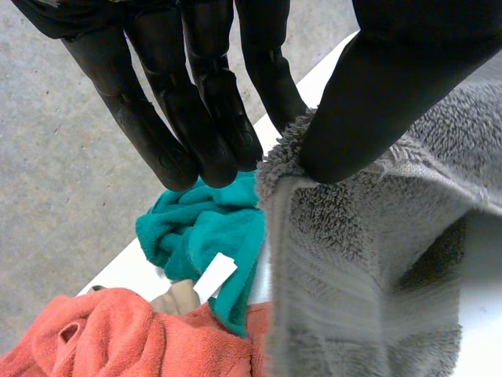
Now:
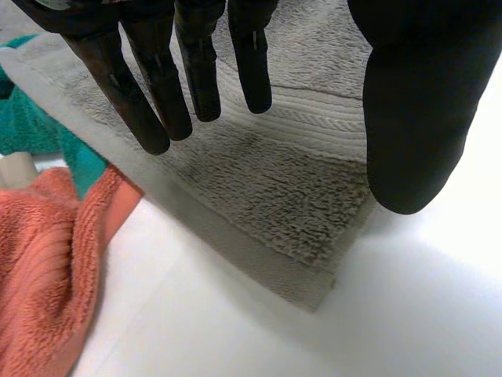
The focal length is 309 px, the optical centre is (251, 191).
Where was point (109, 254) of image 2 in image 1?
out of view
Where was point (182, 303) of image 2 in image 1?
out of view
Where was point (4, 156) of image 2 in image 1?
[173, 280]
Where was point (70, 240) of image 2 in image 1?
[251, 371]
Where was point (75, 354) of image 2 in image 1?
out of view
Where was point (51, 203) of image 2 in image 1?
[239, 341]
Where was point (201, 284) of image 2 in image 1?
out of view
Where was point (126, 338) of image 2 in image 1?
out of view
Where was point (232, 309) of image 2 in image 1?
out of view
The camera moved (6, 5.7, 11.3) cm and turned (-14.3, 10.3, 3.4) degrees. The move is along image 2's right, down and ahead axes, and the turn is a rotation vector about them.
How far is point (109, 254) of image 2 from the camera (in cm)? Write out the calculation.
In image 1: out of view, so can't triangulate
Estimated depth: about 17.8 cm
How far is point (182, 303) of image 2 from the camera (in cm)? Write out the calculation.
In image 1: out of view, so can't triangulate
Estimated depth: about 14.9 cm
